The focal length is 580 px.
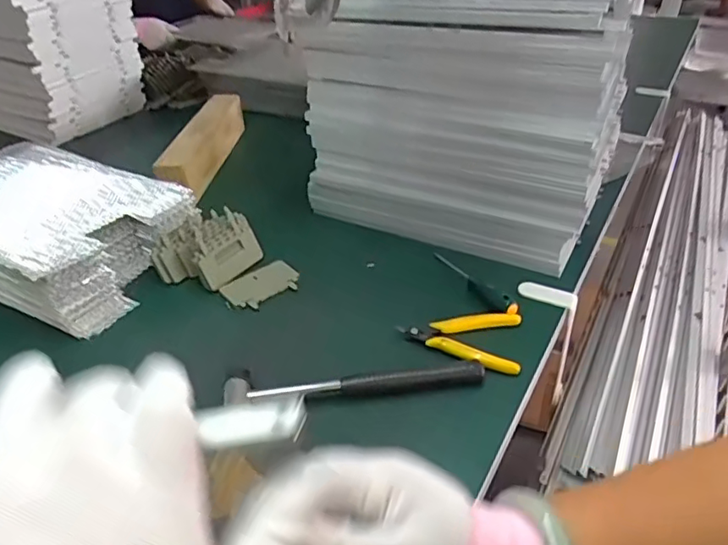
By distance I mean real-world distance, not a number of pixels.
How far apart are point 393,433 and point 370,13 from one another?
42.6cm

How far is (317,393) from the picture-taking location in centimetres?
51.9

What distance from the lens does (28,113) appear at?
1.04m

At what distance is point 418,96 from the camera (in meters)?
0.62

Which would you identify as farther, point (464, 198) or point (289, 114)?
point (289, 114)

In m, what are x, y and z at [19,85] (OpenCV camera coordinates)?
(-0.618, -0.337, 1.039)

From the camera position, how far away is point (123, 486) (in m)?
0.18

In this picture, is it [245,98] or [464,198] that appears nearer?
[464,198]

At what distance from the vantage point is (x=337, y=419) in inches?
20.32

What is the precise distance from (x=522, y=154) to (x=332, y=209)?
0.27m

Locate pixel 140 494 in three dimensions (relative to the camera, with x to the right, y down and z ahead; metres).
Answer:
(-0.069, 0.069, 0.179)

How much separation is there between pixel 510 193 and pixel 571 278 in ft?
0.45

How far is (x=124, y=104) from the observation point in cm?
108.4

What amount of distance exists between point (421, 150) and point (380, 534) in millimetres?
453

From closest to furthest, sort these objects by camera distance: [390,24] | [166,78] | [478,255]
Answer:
1. [390,24]
2. [478,255]
3. [166,78]

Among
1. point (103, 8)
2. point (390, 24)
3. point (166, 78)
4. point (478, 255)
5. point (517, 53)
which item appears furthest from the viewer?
point (166, 78)

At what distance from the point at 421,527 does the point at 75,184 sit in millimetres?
627

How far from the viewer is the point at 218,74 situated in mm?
1082

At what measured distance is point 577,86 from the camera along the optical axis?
0.56 metres

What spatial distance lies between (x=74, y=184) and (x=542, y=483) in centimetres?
65.0

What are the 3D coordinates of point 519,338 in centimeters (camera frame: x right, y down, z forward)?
(15.4, 6.5, 57.5)

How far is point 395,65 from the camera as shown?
610mm

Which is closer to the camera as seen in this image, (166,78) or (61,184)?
(61,184)
